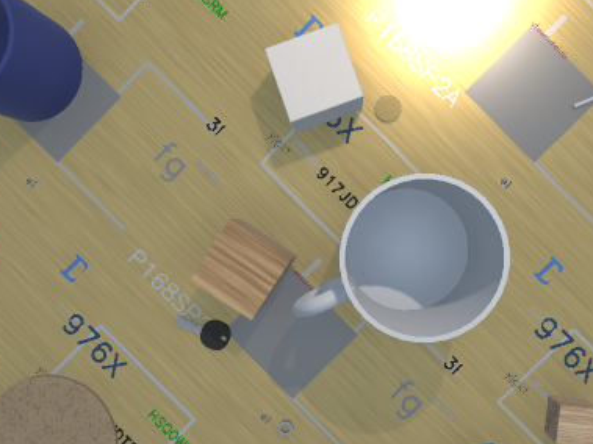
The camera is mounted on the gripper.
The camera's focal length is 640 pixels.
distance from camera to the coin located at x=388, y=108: 446 millimetres.
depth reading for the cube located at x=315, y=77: 404 millimetres.
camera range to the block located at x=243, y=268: 410 millimetres.
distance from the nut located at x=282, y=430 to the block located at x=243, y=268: 128 millimetres.
